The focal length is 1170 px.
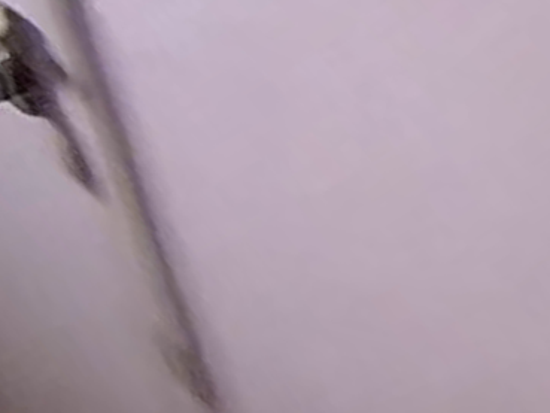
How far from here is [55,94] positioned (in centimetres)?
55.2

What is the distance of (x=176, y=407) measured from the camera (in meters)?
0.68

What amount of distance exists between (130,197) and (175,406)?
0.14m

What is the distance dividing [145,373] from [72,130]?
0.17m

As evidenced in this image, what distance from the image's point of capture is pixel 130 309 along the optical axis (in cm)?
64.4

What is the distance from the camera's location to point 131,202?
59.9cm

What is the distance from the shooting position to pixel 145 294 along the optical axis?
0.64m

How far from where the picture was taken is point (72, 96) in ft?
1.81

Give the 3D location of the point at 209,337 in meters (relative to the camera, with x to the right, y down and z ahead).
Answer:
(-0.033, 0.065, 0.584)

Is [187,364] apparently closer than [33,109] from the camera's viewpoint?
No

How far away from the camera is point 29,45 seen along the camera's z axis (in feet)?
1.87

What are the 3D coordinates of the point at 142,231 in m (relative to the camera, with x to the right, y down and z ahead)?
(-0.069, 0.013, 0.613)

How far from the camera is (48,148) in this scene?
23.37 inches

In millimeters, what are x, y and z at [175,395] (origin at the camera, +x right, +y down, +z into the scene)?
(-57, 109, 673)

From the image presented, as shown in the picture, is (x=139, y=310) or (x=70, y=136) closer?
(x=70, y=136)

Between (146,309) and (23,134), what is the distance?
0.391 ft

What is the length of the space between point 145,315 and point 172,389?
53 mm

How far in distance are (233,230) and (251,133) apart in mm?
54

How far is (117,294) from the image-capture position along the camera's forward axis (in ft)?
2.10

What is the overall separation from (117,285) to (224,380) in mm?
88
